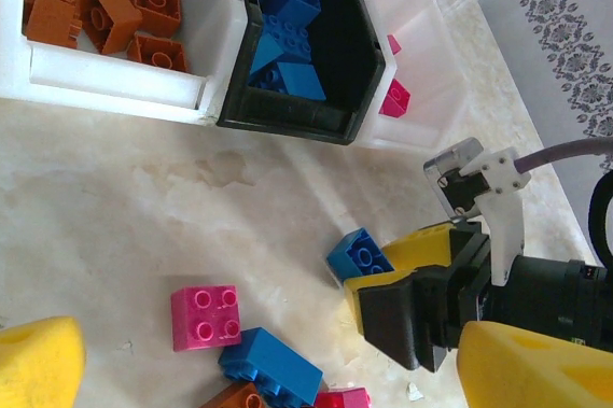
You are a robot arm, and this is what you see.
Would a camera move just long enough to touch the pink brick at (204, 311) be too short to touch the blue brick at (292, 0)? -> yes
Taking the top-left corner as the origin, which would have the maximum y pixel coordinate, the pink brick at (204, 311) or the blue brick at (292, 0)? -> the pink brick
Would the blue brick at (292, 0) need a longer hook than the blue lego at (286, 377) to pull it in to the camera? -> yes
